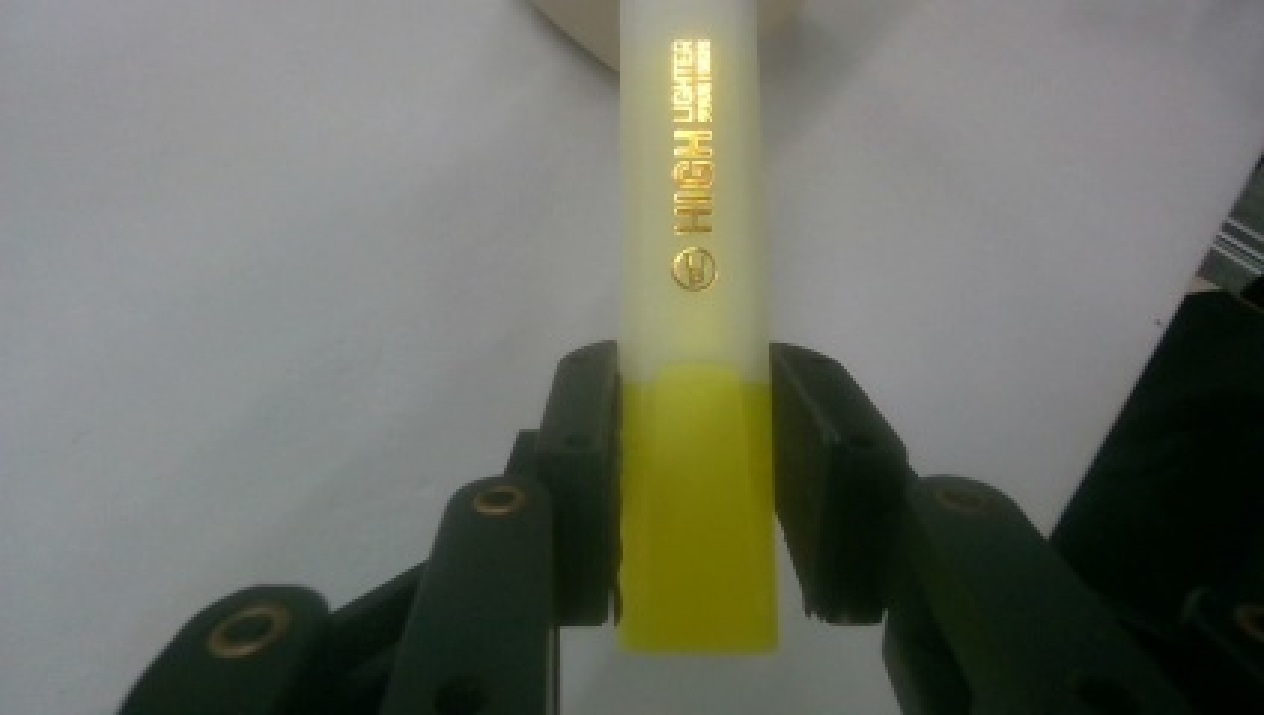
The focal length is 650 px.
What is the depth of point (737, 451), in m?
0.083
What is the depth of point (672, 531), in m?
0.082
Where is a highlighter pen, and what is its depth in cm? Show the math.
Position in the image: (696, 573)
Opposite edges: (621, 326), (764, 326)
Span in the image = 764 - 621 = 143 px
Real span: about 1.9 cm
Depth = focal length * real span / span in the image = 650 * 1.9 / 143 = 8.6 cm
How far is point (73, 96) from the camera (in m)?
0.183
